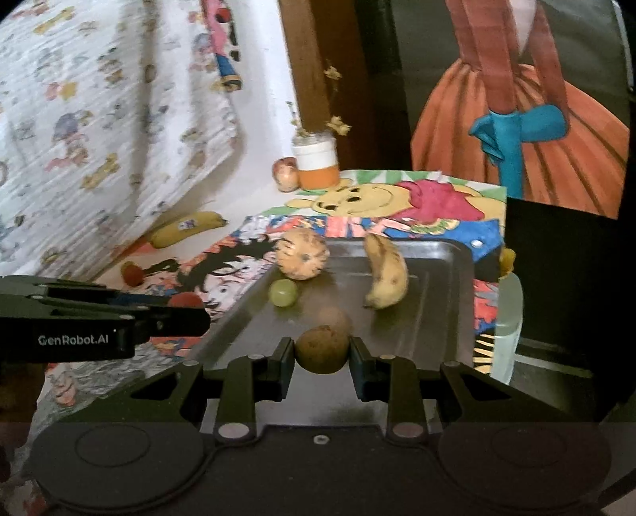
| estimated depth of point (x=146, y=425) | 5.0 centimetres. |
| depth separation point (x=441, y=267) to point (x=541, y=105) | 18.5 centimetres. |
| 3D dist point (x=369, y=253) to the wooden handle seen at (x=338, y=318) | Wooden handle not visible. |
